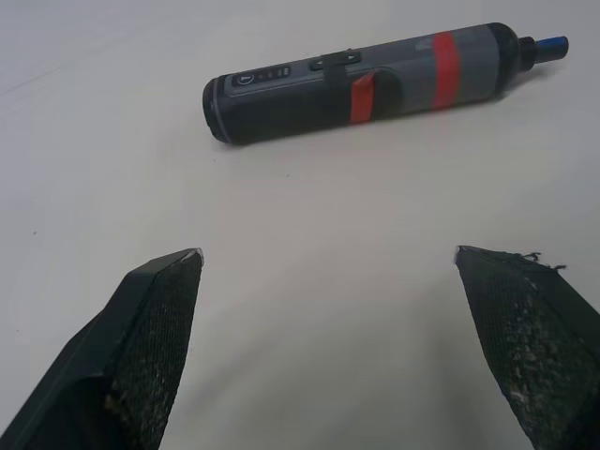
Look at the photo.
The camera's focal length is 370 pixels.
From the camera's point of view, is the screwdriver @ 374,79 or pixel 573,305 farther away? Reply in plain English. the screwdriver @ 374,79
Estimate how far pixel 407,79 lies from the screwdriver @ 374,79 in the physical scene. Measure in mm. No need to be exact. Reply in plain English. ~14 mm
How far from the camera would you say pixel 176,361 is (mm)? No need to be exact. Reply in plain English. The camera is 81 mm from pixel 176,361.
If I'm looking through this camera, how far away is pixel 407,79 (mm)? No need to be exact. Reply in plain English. 163 mm from the camera.
